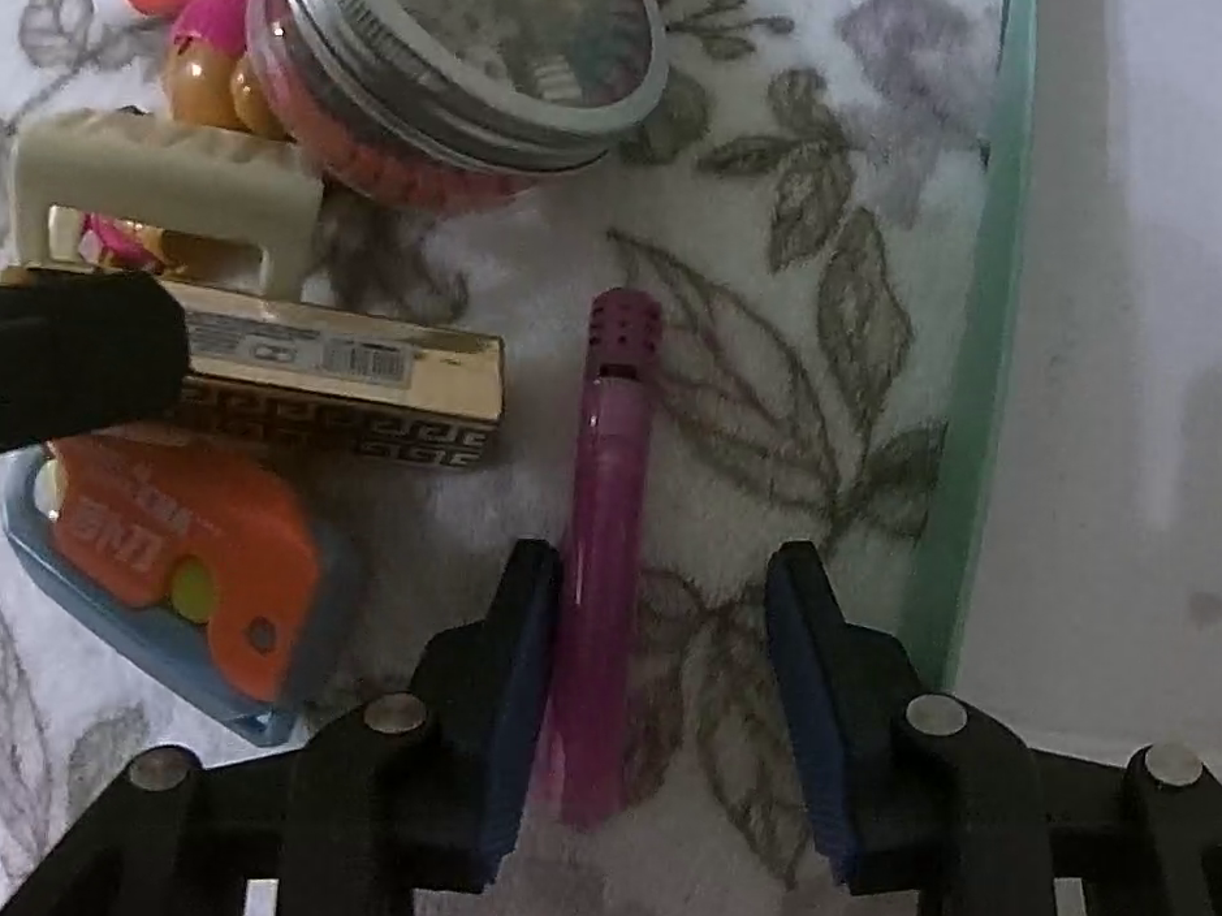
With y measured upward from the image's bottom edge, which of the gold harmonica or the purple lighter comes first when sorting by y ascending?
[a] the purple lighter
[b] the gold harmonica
a
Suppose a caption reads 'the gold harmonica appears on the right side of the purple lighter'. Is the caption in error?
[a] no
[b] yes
b
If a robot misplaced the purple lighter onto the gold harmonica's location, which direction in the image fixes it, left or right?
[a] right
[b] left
a
